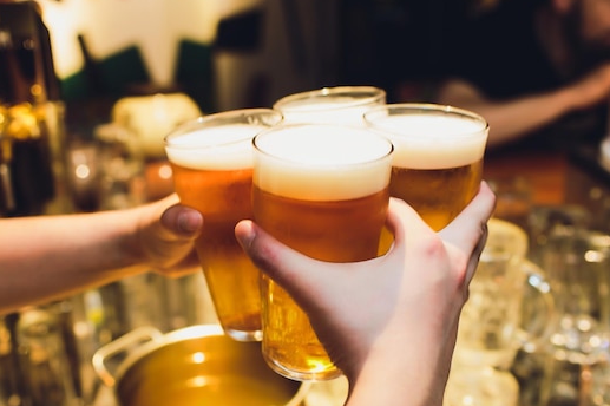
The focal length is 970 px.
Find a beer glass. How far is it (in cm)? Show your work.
Pixel: (316, 221)
Edge pixels: (288, 377), (333, 126)
Apparent span = sqrt((333 - 288)^2 + (377 - 126)^2) = 255 px
Physical span ≈ 14.6 cm
Depth = focal length * physical span / apparent span = 970 * 14.6 / 255 = 55.5 cm
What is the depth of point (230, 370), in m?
0.788
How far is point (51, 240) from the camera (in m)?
0.739
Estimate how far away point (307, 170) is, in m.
0.547
